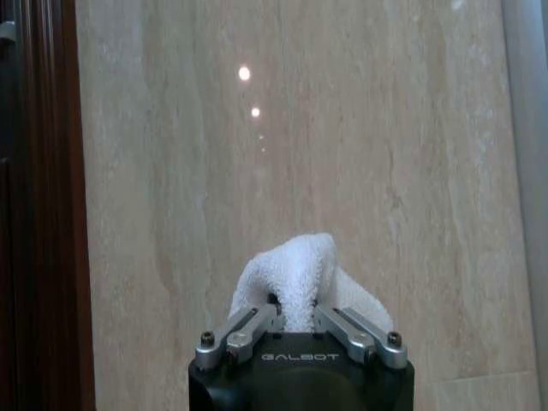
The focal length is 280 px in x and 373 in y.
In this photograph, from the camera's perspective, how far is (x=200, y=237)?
1.052ft

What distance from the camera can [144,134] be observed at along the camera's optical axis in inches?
12.86

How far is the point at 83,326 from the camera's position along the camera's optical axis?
0.30 m

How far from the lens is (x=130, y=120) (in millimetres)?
328

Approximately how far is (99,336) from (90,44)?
261 mm

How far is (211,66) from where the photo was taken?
32.8 cm

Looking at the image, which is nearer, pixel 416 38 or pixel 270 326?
pixel 270 326

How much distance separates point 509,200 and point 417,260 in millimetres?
119

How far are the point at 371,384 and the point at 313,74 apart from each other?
0.27 m

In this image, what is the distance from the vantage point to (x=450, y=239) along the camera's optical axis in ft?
1.03

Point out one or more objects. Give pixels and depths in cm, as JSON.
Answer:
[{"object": "beige wall", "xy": [342, 154], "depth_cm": 32.0}]

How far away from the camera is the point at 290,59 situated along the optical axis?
326mm

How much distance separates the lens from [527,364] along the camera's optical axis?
12.03 inches

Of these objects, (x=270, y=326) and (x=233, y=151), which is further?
(x=233, y=151)

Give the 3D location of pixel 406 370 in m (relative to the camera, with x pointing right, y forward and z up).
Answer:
(0.058, 0.122, -0.054)

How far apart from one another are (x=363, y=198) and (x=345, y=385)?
0.23 metres

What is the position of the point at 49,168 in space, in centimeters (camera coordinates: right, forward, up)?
(-25.2, 30.1, 3.5)
